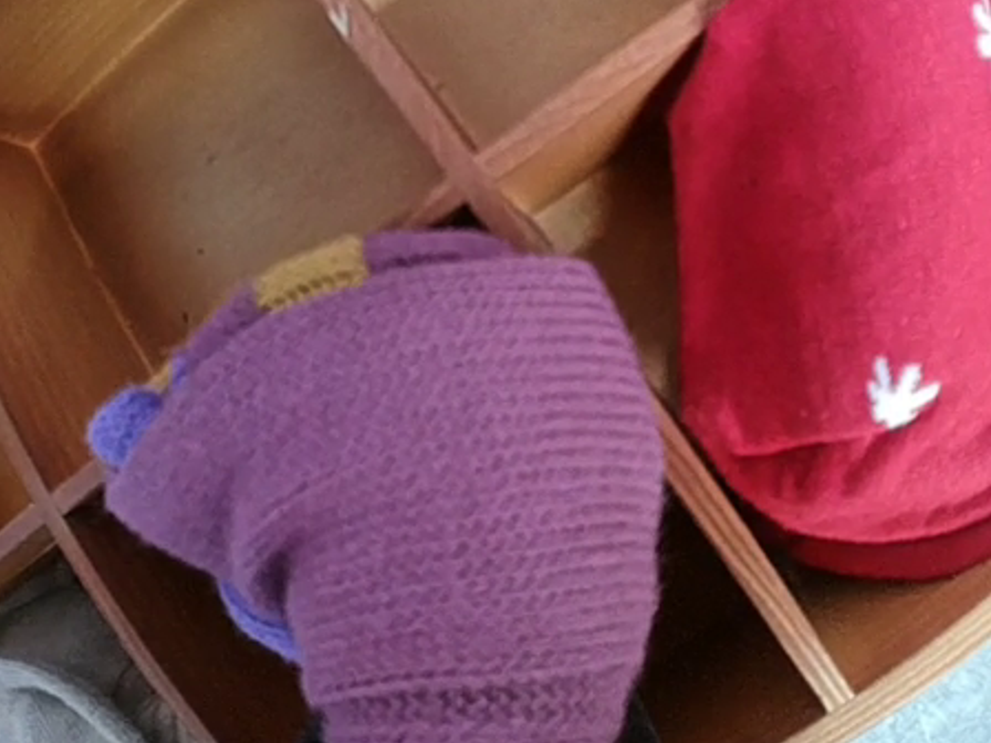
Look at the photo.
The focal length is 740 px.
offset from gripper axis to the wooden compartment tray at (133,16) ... 75 millimetres left / 79 millimetres up.
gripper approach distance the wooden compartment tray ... 88 millimetres.
